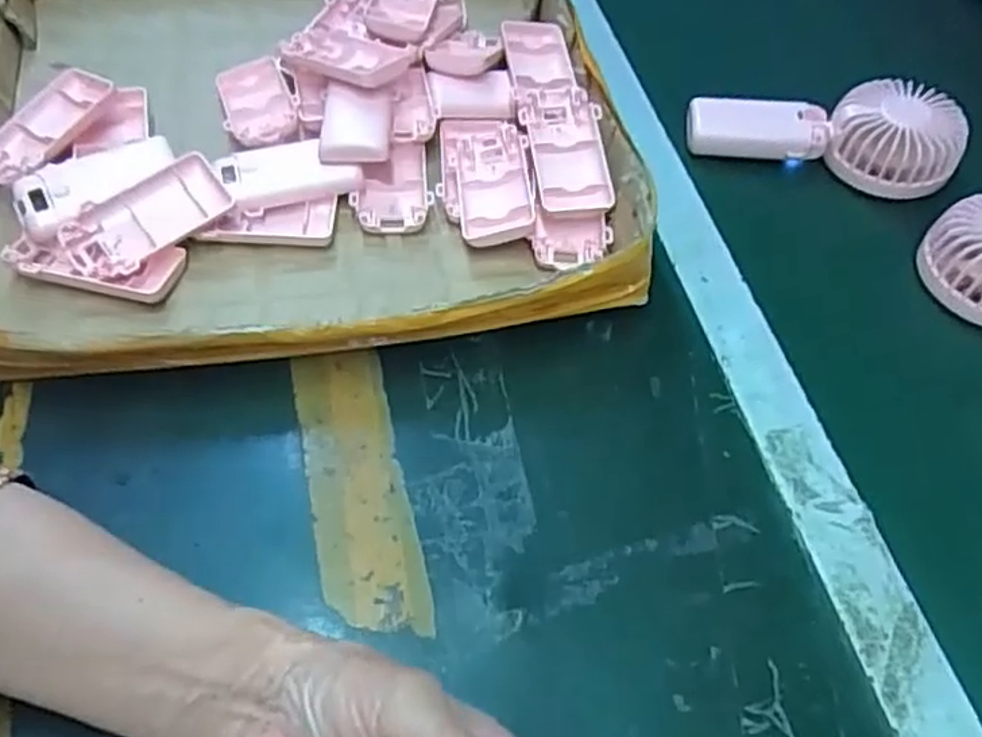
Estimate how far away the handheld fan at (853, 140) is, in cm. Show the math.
Edges: (686, 137), (968, 137)
Physical span ~ 19.7 cm
Span in the image = 968 - 686 = 282 px
Focal length ~ 820 px
Distance from the camera = focal length * physical span / span in the image = 820 * 19.7 / 282 = 57.3 cm
